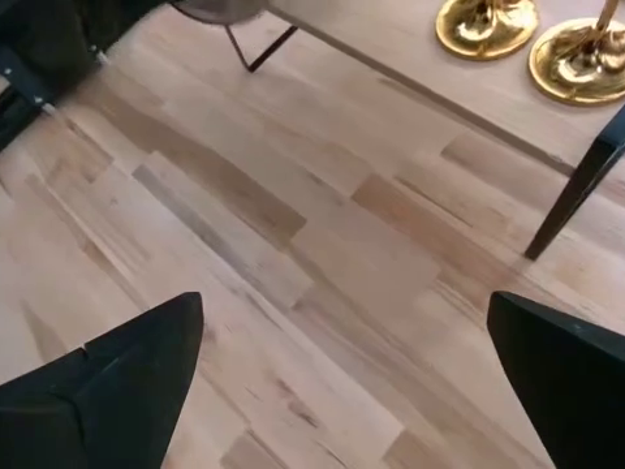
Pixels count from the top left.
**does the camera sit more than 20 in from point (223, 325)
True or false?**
False

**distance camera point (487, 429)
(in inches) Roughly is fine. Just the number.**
13

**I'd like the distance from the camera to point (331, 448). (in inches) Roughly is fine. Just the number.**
14

